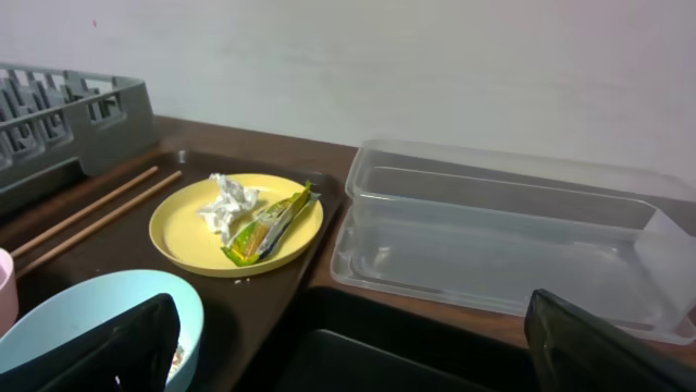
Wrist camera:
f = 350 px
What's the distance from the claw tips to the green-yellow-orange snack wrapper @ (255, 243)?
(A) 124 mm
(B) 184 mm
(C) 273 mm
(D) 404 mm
C
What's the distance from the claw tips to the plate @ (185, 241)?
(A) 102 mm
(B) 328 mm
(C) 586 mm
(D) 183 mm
B
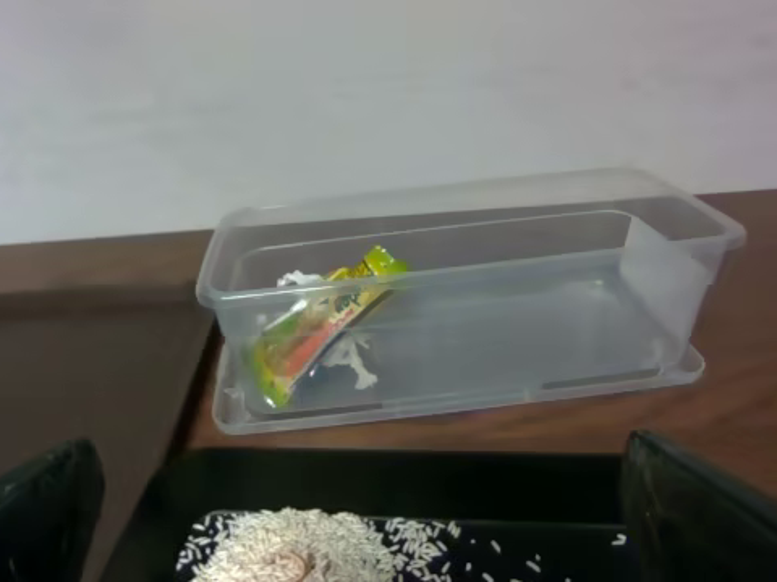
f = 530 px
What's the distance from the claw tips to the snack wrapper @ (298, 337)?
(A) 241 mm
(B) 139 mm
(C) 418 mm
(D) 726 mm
A
